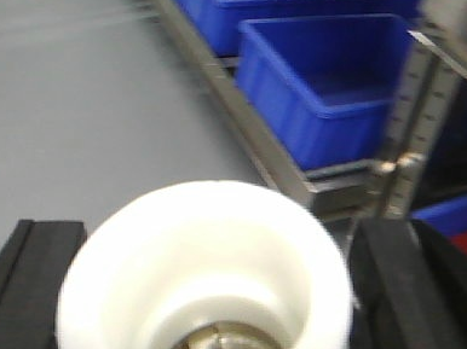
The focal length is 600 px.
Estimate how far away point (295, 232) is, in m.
0.108
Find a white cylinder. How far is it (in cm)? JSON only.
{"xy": [196, 255], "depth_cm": 11.4}
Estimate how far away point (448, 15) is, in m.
0.793
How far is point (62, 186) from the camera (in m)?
1.611
